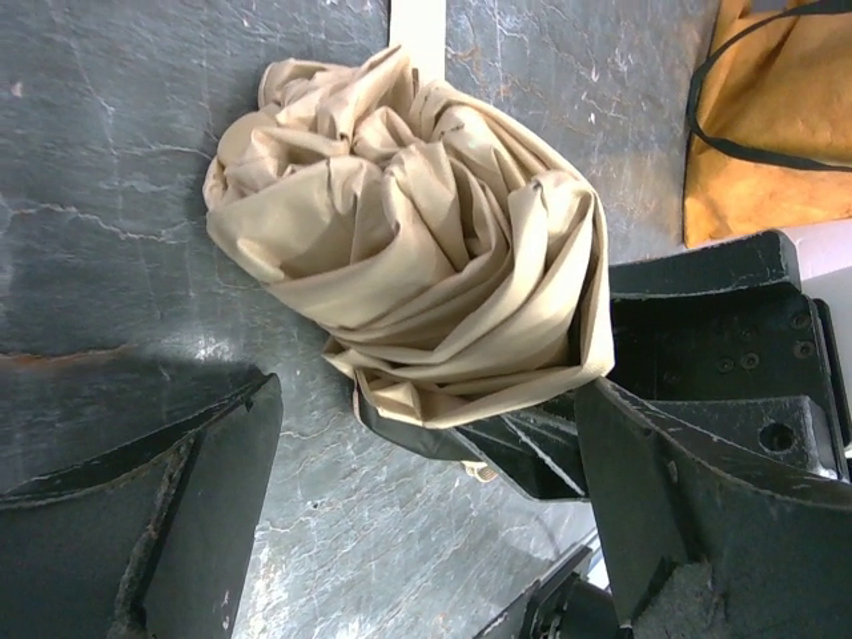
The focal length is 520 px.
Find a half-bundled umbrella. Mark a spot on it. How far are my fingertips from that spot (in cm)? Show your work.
Where the fingertips would meet: at (426, 390), depth ≈ 14.9 cm
Half-bundled umbrella: at (412, 252), depth ≈ 10.6 cm
Ahead = object depth - fingertip depth = 10.6 - 14.9 = -4.3 cm
Right of the fingertips ≈ -0.2 cm
Down from the fingertips ≈ -3.4 cm
Distance = √(ahead² + right² + down²) = √((-4.3)² + (-0.2)² + (-3.4)²) = 5.5 cm
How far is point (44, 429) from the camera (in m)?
0.104
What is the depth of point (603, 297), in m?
0.117
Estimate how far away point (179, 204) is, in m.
0.117
